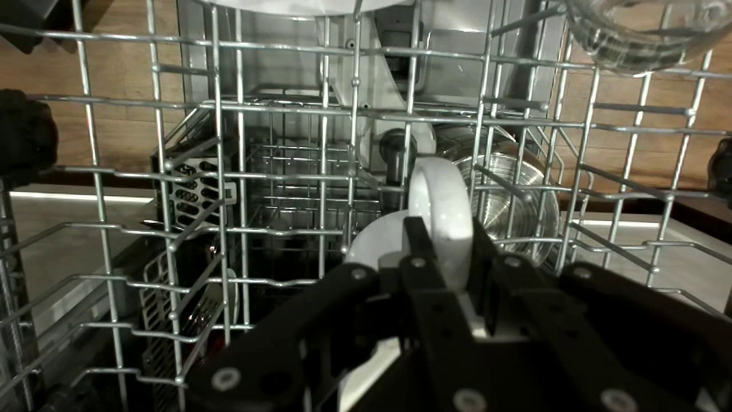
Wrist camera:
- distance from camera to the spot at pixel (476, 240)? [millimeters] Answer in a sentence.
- The spot at pixel (476, 240) lies at roughly 152 mm from the camera.
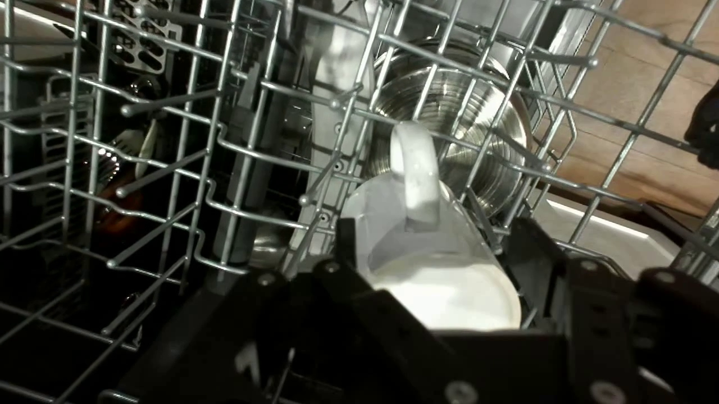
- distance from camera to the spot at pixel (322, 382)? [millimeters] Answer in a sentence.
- The spot at pixel (322, 382) lies at roughly 303 mm from the camera.
